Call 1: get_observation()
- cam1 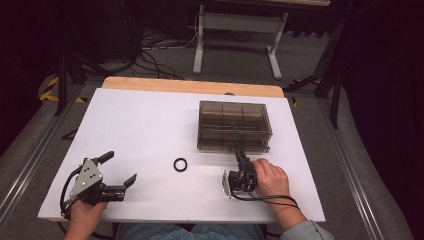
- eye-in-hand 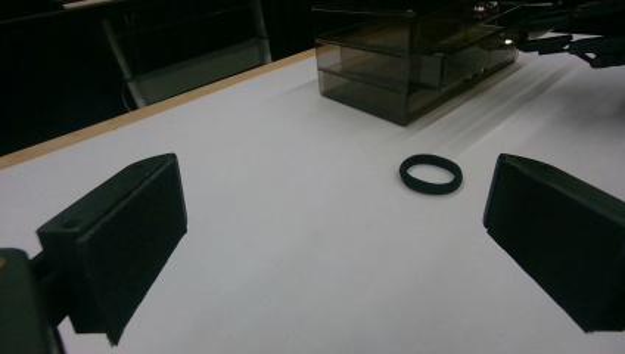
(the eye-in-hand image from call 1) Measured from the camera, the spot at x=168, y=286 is 7.8 inches away.
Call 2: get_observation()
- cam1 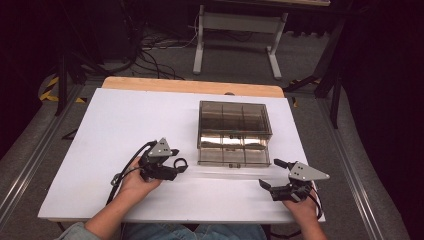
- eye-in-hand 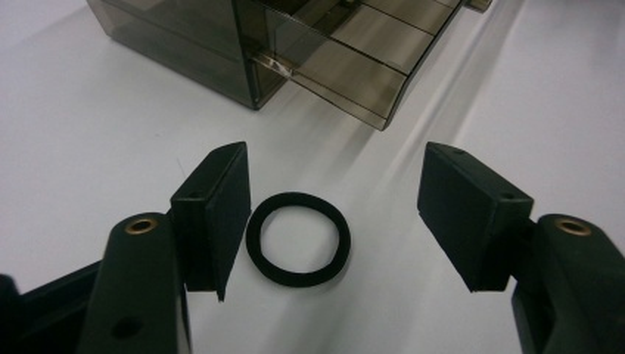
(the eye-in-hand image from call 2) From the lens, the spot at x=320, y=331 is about 5.1 inches away.
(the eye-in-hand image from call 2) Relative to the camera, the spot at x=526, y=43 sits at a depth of 9.1 inches.
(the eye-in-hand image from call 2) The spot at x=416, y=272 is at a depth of 5.6 inches.
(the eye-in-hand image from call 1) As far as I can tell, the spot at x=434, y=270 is 7.3 inches from the camera.
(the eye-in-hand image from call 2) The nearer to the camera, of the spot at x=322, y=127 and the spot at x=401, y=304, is the spot at x=401, y=304.
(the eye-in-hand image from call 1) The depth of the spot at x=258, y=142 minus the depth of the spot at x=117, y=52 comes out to -47.7 inches.
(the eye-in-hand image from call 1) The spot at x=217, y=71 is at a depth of 74.5 inches.
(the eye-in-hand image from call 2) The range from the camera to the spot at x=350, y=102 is 5.7 inches.
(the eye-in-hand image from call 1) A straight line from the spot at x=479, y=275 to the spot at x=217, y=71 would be 77.1 inches long.
